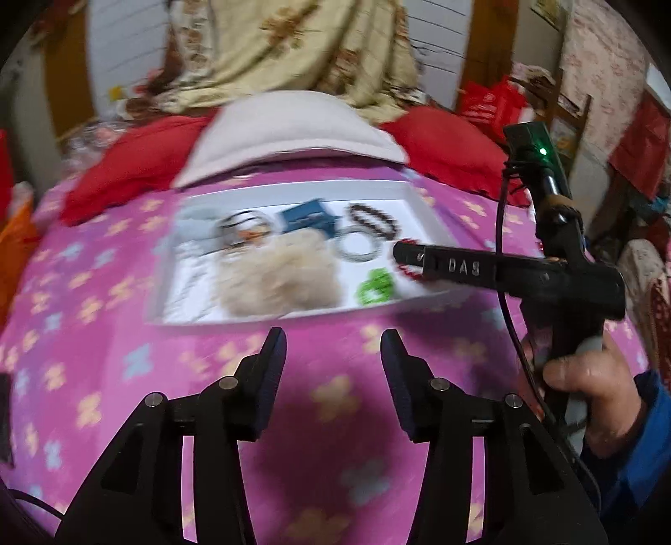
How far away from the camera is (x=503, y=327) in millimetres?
249

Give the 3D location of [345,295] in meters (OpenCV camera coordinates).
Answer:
(0.014, 0.022, 0.269)

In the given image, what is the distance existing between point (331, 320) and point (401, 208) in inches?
9.05

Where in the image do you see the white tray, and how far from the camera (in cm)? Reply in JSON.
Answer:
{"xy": [294, 189], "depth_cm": 35.5}

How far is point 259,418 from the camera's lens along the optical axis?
0.071 metres

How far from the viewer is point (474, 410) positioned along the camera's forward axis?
0.220ft

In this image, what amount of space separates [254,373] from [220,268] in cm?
22.5

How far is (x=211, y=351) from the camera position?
0.711 ft

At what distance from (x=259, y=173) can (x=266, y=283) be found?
0.306 meters

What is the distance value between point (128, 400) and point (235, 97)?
0.839m

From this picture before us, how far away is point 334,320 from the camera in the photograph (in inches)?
9.48

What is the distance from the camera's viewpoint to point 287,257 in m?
0.251

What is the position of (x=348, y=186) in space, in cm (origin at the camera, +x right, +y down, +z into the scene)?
(2.5, -13.0, 36.8)

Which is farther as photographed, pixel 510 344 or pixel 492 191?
pixel 492 191

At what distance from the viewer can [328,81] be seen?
75.6 cm

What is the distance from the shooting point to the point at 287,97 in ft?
1.452

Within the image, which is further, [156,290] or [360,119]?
[360,119]

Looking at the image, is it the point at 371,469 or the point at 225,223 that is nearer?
the point at 371,469

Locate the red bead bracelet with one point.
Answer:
(409, 273)
